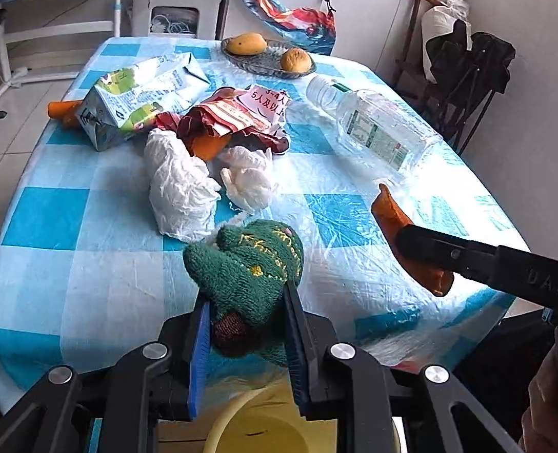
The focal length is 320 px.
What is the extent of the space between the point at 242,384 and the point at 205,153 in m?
0.167

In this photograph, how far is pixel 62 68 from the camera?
43.81 inches

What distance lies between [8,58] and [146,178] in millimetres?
1505

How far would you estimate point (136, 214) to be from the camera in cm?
19.2

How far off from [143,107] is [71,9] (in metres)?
1.385

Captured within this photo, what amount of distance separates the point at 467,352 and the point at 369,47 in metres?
1.436

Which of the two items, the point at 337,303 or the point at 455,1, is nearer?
the point at 337,303

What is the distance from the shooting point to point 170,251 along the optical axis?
0.594 ft

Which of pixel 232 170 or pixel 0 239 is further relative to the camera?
pixel 232 170

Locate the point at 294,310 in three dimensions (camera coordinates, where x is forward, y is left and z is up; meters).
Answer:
(0.101, -0.005, -0.027)

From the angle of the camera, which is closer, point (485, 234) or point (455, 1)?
point (485, 234)

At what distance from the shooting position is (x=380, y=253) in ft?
0.740

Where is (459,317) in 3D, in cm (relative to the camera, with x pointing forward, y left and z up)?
(22.8, -15.4, -7.8)

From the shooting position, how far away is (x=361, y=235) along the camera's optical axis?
9.22 inches

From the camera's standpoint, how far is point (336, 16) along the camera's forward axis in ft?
3.847

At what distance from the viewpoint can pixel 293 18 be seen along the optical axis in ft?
3.577

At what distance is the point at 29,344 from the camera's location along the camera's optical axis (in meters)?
0.116

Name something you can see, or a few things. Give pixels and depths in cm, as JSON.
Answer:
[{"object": "bowl", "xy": [270, 55], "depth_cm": 46.5}, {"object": "bottle", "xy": [375, 124], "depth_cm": 28.2}, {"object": "carton", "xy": [139, 101], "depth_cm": 23.1}, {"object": "table", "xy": [82, 237], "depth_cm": 16.8}]
